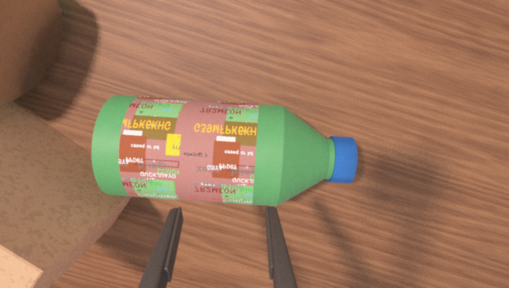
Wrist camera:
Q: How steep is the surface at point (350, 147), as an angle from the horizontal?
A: 47 deg
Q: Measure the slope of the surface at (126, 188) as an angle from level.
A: 36 deg
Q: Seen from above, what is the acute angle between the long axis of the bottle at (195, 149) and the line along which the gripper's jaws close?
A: 4 deg
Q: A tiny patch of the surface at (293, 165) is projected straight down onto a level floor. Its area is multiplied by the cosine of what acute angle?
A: 33 deg
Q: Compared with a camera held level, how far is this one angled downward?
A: 78 deg
